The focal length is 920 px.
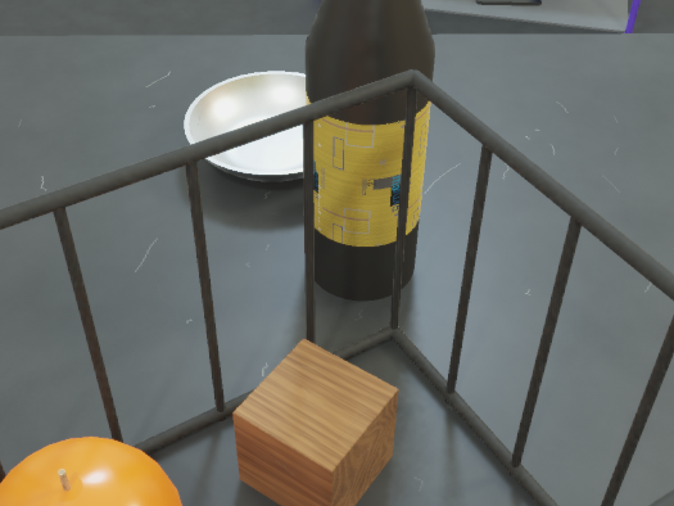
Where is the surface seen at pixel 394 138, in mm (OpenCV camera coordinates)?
(27, -53, 423)

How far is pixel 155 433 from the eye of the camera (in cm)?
43.1

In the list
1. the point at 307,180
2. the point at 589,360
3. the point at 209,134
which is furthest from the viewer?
the point at 209,134

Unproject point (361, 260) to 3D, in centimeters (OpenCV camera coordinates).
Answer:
(1.3, 0.4, 47.3)

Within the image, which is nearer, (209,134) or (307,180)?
(307,180)

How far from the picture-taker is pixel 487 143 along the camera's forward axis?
1.103 feet

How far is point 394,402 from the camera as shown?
1.286 feet

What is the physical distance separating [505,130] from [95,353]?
0.344 meters

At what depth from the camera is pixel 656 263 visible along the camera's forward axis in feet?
0.942

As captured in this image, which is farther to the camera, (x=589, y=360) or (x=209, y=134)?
(x=209, y=134)

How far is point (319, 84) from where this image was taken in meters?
0.413

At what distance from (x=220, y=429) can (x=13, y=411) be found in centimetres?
10.0

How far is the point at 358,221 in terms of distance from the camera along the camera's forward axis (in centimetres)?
45.5

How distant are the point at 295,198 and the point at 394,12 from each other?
187mm

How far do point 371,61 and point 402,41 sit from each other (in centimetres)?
1.6

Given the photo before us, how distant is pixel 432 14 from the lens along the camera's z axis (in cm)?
217.9

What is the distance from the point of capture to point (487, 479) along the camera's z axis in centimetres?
41.4
